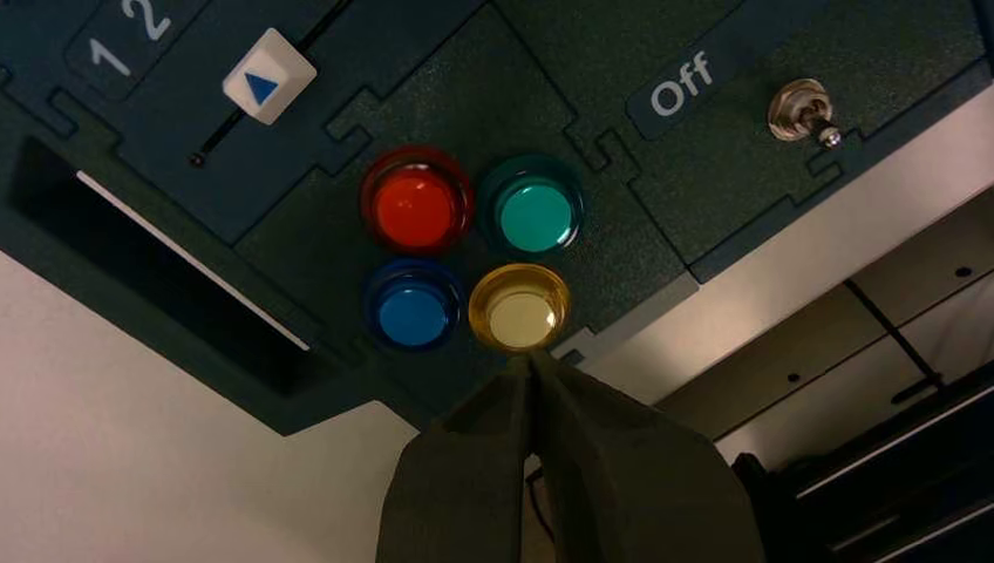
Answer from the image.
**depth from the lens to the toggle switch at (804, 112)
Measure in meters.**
Around 0.138 meters.

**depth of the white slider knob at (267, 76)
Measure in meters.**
Around 0.115 meters.

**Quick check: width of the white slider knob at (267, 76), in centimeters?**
It measures about 1.9 centimeters.

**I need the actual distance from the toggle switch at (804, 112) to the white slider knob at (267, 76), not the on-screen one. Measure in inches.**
Somewhere around 5.5 inches.

